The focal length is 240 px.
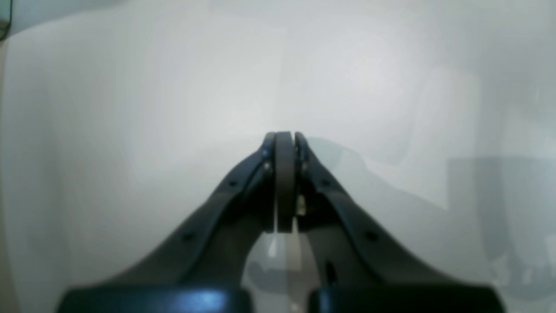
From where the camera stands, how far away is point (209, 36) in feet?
0.446

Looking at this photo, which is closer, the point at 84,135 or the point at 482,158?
the point at 482,158

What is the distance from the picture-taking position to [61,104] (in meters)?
0.178

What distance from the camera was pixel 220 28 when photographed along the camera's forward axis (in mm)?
134

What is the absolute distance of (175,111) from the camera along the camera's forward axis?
5.68 inches

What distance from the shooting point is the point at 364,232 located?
0.209 feet

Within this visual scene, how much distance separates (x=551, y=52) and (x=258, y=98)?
12.3 centimetres

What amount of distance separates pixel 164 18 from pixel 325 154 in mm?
131

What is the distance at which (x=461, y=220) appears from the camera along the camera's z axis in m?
0.098

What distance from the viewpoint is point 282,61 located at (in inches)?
4.80

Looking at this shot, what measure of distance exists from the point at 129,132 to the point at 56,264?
128mm

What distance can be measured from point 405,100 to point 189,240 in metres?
0.101

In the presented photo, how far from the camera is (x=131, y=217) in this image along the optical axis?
15.7cm

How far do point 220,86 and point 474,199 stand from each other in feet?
0.438

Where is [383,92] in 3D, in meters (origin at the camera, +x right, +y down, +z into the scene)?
(0.046, -0.030, 0.107)

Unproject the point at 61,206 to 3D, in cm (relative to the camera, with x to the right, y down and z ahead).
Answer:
(-17.0, 3.6, 17.9)

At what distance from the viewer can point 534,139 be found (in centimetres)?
9.0

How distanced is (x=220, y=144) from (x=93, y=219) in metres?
0.118

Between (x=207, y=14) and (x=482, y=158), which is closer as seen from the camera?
(x=482, y=158)

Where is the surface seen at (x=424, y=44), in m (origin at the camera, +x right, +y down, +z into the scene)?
(0.061, -0.049, 0.101)
